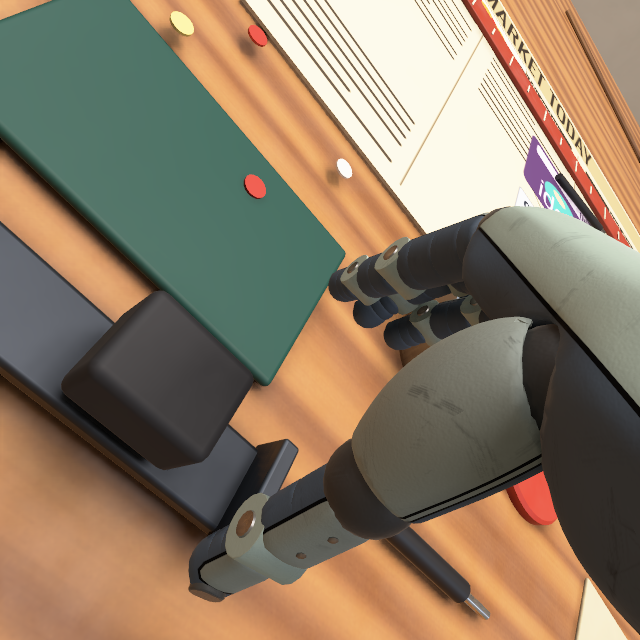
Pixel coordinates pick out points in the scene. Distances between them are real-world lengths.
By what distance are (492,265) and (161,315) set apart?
0.132 meters

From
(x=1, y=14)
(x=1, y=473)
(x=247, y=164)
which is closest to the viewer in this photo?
(x=1, y=473)

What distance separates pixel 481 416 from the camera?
7.7cm

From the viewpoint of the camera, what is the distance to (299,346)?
0.333m

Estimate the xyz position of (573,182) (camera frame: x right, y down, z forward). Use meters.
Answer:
(0.402, -0.218, 0.832)

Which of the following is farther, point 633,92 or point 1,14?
point 633,92

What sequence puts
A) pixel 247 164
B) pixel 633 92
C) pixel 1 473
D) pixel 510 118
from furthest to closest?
pixel 633 92 > pixel 510 118 > pixel 247 164 > pixel 1 473

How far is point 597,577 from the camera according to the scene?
0.064m

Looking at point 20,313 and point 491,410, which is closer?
point 491,410

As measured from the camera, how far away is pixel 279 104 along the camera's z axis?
0.393 meters

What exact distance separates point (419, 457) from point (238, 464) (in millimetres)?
185

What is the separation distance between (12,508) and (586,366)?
217 millimetres

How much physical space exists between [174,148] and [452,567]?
31.7 centimetres

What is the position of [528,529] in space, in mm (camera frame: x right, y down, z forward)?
(179, 180, 450)

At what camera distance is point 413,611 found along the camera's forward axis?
1.087ft

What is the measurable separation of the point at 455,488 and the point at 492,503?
38.3 centimetres

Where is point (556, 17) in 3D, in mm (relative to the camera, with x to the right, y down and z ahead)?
(511, -654, 1134)

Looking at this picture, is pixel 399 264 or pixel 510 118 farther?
pixel 510 118

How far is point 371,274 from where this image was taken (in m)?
0.158

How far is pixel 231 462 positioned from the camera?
0.250 metres

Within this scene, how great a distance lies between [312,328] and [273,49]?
8.94 inches

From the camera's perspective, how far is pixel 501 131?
681 millimetres

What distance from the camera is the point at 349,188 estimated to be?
42.1 centimetres
